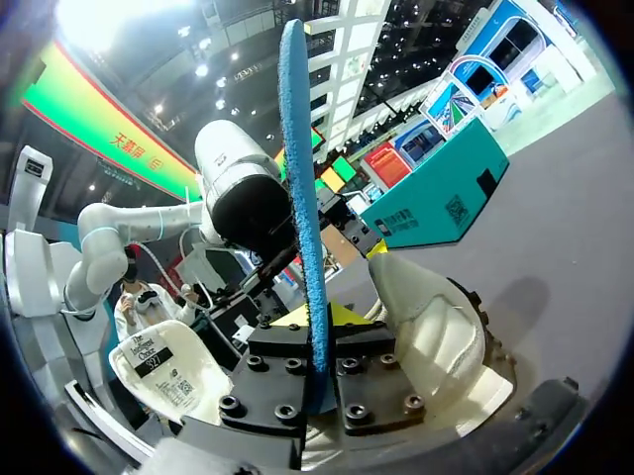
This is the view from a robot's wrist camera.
**Q: distance between the spot at pixel (218, 299) and the spot at pixel (239, 315) (meters)?**
0.33 m

**From where the camera stands, is the spot at pixel (377, 330) or the spot at pixel (203, 259) closer?**
the spot at pixel (377, 330)

**Compute the depth of the spot at pixel (365, 57) in camera coordinates. [meters]**
5.60 m

**Distance of the spot at pixel (377, 330) relative to the spot at pixel (364, 127) (meters)?**
9.69 m

**Length of the straight line joining the spot at pixel (365, 57) and the spot at pixel (181, 172) (meters)?**
7.38 m

**Find the depth of the spot at pixel (364, 127). [meters]**
8.45 m

**Which has the lower depth value, the spot at pixel (181, 172) or the spot at pixel (218, 299)?**
the spot at pixel (218, 299)

**Need depth of the spot at pixel (239, 315) from the camera. [meters]**
2.17 m

